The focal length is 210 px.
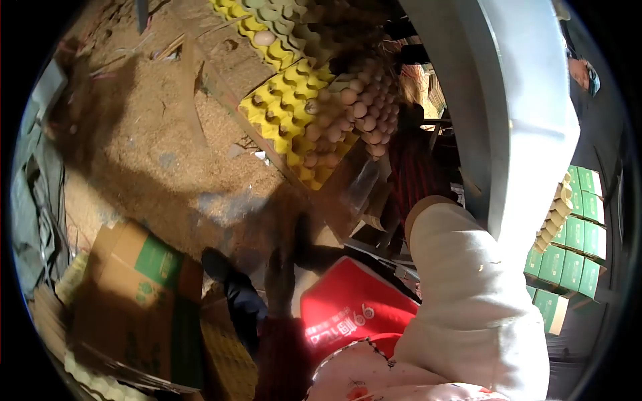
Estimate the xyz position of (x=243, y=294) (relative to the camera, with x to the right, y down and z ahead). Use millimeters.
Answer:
(-262, 292, 597)

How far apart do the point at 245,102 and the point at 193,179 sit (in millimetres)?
416

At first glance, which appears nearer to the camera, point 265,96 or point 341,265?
point 265,96

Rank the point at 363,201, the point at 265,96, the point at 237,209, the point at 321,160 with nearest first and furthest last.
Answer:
the point at 265,96 < the point at 321,160 < the point at 363,201 < the point at 237,209

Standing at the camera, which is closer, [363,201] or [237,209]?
[363,201]

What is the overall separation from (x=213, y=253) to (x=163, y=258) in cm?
21.7

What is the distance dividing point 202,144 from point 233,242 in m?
0.405

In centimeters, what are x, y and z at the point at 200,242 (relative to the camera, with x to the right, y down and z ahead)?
(-46.7, 13.9, 67.2)

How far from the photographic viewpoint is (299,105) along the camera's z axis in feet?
1.477

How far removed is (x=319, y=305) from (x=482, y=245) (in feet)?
1.592

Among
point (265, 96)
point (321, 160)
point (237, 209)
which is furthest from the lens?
point (237, 209)

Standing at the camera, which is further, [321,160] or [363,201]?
[363,201]

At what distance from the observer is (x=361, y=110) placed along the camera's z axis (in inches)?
18.91

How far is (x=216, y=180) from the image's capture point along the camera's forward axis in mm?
680

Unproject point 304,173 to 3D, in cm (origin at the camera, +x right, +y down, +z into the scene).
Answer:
(-4.6, -8.1, 50.2)

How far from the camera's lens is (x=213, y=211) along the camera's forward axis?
702 mm

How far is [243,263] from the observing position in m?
0.796

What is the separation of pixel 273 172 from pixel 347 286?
0.519 m

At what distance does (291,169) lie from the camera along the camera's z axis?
493 millimetres

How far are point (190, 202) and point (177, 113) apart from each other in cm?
32.7

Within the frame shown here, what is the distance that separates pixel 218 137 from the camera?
2.141ft

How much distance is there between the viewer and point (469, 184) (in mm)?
194

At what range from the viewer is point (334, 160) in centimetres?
52.9
